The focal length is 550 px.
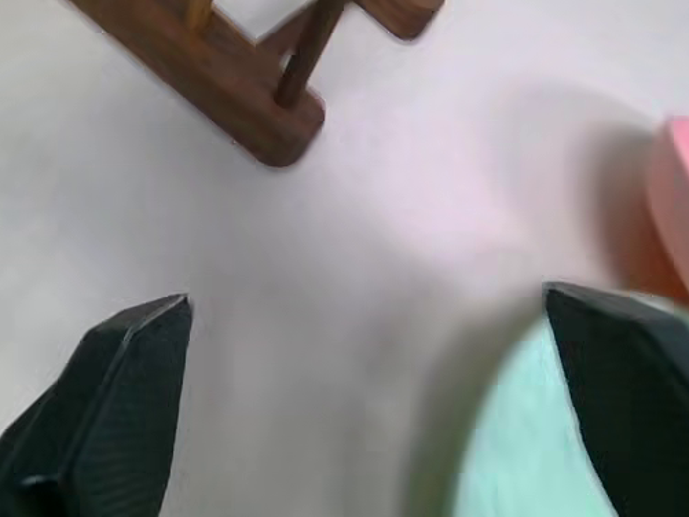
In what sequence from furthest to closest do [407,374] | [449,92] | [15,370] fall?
[449,92]
[407,374]
[15,370]

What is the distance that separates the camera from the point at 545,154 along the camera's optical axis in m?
0.25

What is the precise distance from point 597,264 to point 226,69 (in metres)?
0.17

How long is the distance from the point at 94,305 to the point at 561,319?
115 millimetres

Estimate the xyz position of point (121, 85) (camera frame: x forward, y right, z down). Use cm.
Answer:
(17.7, -7.4, -5.7)

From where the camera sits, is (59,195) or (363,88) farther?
(363,88)

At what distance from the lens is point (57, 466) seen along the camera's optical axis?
55 millimetres

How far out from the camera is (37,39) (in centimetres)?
17.0

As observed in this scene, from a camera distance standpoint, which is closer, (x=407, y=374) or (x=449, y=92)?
(x=407, y=374)

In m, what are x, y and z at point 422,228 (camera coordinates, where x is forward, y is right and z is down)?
(0.204, 0.029, -0.011)

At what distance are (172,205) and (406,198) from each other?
8.7 centimetres

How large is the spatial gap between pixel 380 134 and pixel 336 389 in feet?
0.34

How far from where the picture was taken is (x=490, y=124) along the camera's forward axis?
247 millimetres

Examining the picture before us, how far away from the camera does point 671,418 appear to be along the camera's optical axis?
0.219ft

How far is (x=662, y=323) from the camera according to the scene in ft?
0.24

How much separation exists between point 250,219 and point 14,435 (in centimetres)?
12.2

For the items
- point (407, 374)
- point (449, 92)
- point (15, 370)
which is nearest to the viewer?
point (15, 370)

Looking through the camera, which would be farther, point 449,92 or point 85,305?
point 449,92

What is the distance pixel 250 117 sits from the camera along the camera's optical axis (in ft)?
0.57

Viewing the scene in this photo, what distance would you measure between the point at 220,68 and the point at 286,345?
9.2cm

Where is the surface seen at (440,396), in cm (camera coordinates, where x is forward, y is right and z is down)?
(17.5, 3.1, 4.5)

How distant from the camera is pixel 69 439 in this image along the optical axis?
0.06 metres

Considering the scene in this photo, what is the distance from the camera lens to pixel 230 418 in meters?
0.14
